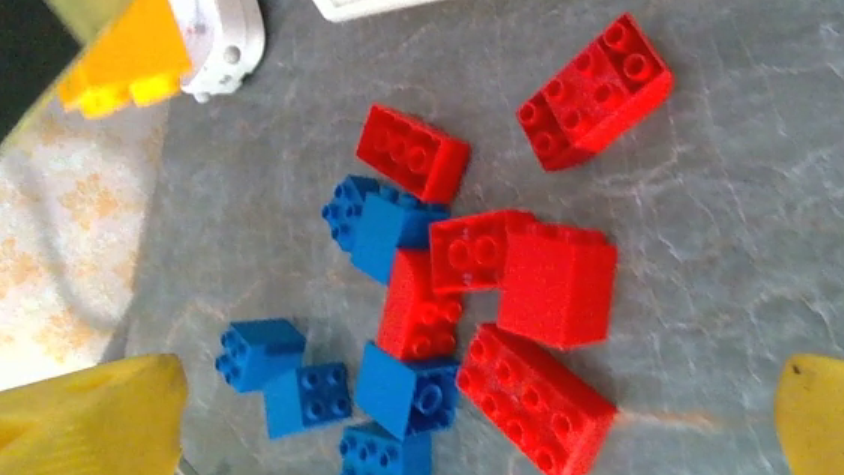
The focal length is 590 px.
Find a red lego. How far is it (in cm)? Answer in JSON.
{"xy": [615, 84], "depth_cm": 22.3}
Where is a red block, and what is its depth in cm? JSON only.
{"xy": [541, 406], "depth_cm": 22.2}
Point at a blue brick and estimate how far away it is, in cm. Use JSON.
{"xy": [386, 471], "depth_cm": 27.8}
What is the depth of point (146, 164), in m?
0.651
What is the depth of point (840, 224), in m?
0.183
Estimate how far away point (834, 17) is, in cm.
19.2
